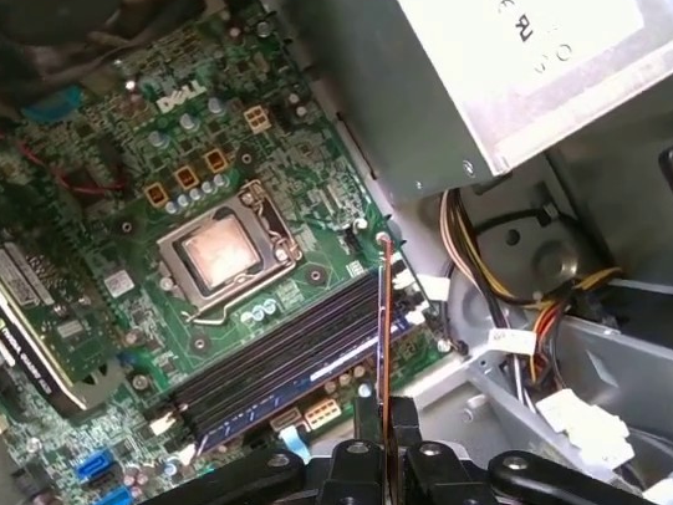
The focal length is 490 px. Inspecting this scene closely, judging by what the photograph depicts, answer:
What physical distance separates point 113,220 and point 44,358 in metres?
0.092

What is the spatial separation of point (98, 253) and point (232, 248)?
0.238 ft

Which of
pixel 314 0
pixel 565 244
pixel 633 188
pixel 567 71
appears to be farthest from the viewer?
pixel 565 244

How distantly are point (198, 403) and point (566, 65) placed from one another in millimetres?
235

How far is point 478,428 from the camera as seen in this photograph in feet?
1.012

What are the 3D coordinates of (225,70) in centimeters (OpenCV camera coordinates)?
(-6.0, -9.9, 27.0)

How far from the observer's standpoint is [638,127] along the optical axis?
211 millimetres

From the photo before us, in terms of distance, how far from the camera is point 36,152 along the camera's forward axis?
263mm

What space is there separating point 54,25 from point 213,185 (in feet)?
0.362

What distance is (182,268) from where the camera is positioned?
0.267 metres

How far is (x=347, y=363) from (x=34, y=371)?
0.462ft

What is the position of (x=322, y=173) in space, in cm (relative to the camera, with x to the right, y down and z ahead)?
(-0.8, -4.4, 27.6)

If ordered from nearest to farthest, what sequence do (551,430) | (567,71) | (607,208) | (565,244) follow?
1. (567,71)
2. (551,430)
3. (607,208)
4. (565,244)

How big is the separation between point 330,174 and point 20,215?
0.156 meters

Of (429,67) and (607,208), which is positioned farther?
(607,208)

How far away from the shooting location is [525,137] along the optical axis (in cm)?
13.9

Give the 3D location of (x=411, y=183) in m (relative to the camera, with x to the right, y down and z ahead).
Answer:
(0.034, -0.031, 0.225)

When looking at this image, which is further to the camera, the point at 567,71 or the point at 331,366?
the point at 331,366

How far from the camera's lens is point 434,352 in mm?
287

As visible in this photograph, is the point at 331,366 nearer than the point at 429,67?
No

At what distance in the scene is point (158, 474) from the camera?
0.273m

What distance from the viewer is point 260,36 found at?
27.1cm

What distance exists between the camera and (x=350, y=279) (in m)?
0.279
